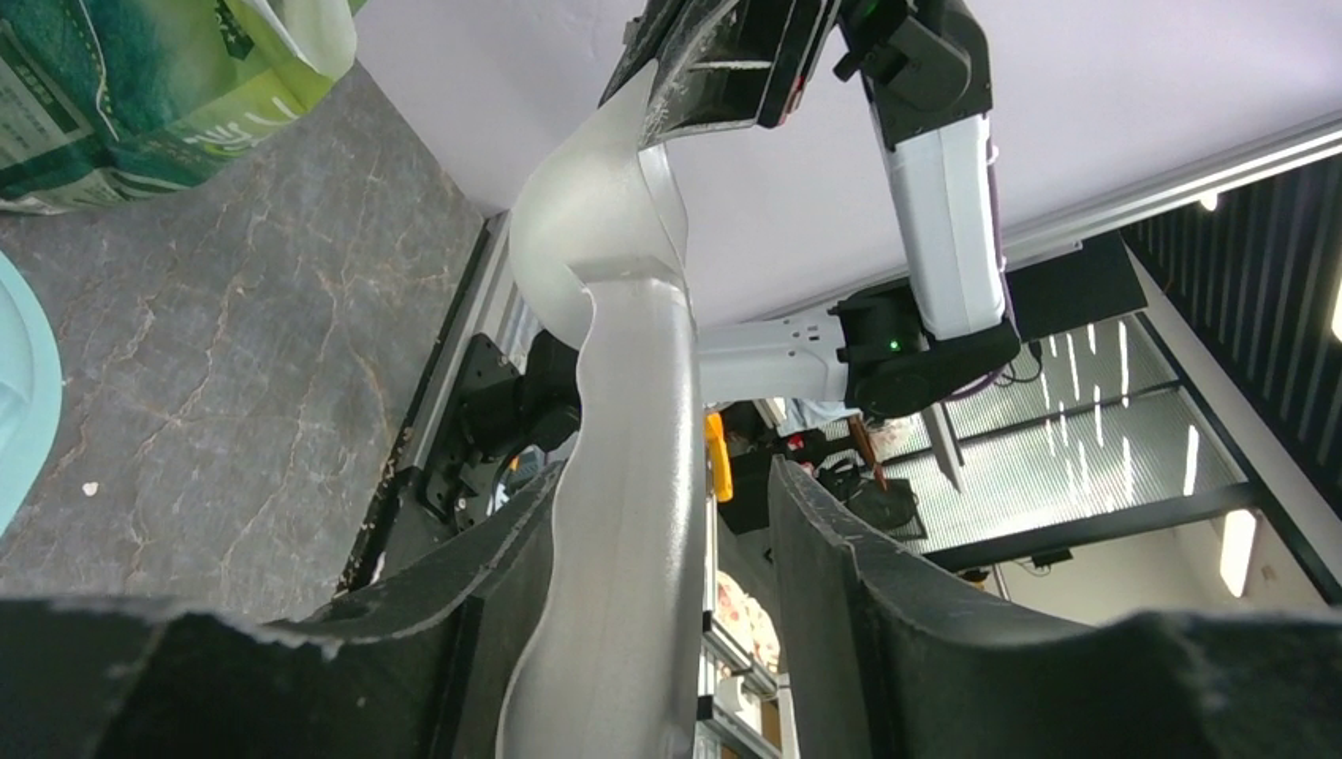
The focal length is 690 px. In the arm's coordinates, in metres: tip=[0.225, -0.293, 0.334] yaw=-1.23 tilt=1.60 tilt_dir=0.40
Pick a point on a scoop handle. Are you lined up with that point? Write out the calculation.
Scoop handle: pixel (625, 459)
Spot straight below the gripper: left of the image
Offset right in the image ≈ -0.016 m, ignoring height (the point only appears right of the landing spot because of the viewpoint)
Offset up in the image ≈ -0.007 m
Image right, in the arm's axes = (cos(yaw), sin(yaw)) = (cos(-1.23), sin(-1.23)) = (0.334, -0.942)
Image up, in the arm's axes = (-sin(yaw), cos(yaw)) = (0.942, 0.334)
Move = offset right · image right + offset up · image up = -0.016 · (0.334, -0.942) + (-0.007) · (0.942, 0.334) = (-0.012, 0.013) m
Target = tip + move = (0.225, -0.293) + (-0.012, 0.013) = (0.213, -0.280) m
Length of the move = √((-0.012)² + 0.013²) = 0.018 m
Lined up (within 0.02 m)? 0.018 < 0.02, so yes
